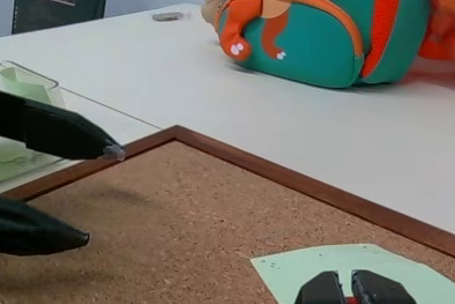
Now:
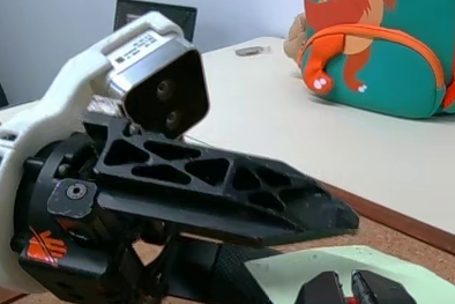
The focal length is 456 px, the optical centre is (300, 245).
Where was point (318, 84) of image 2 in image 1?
[235, 50]
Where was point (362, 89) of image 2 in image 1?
[280, 56]
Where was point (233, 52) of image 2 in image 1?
[150, 17]
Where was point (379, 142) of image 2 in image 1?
[296, 110]
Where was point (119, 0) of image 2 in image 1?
out of view
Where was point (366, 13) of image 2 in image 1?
out of view
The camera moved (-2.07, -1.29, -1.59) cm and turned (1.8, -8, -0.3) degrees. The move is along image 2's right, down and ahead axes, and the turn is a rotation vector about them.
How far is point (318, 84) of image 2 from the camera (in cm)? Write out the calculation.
Same point in image 1: (235, 50)
Lens distortion: small
With the camera's turn undone = (235, 50) rotated by (-1.8, 8, 0.3) degrees = (300, 68)
Disparity in x = 300 - 318 = -18 px
Pixels from centre = 300 - 300 = 0 px
Depth = (focal length * move right - pixels from centre * move ahead) / disparity = (456 * (-2.07) - 0 * (-1.59)) / (-18) = (-943.92 - 0) / (-18) = -943.92 / (-18) = 52.4 cm
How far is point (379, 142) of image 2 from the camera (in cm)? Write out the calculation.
Same point in image 1: (296, 110)
Lens distortion: small
With the camera's turn undone = (296, 110) rotated by (-1.8, 8, 0.3) degrees = (360, 125)
Disparity in x = 360 - 379 = -19 px
Pixels from centre = 360 - 300 = 60 px
Depth = (focal length * move right - pixels from centre * move ahead) / disparity = (456 * (-2.07) - 60 * (-1.59)) / (-19) = (-943.92 - (-95.4)) / (-19) = -848.52 / (-19) = 44.7 cm
